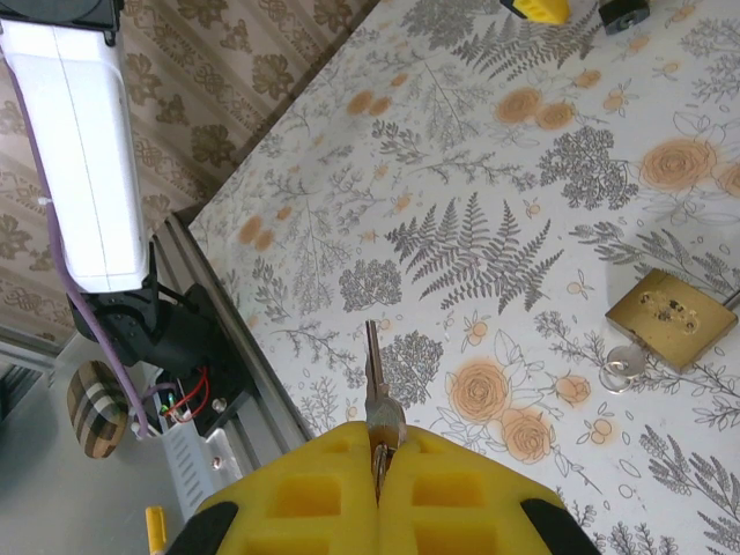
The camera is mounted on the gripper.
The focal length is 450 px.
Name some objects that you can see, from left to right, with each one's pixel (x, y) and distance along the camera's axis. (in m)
- plaid oval object: [97, 406]; 0.473 m
- yellow cylindrical object: [155, 520]; 0.387 m
- brass padlock: [666, 316]; 0.236 m

